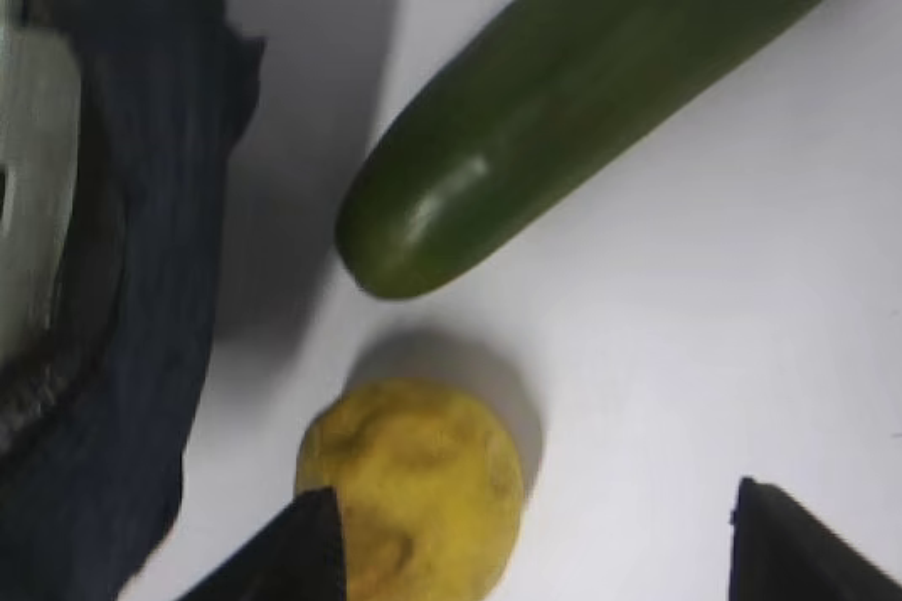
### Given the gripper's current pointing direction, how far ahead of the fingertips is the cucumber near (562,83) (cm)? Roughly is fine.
13 cm

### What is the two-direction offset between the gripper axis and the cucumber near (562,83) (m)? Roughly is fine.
right 0.01 m / up 0.05 m

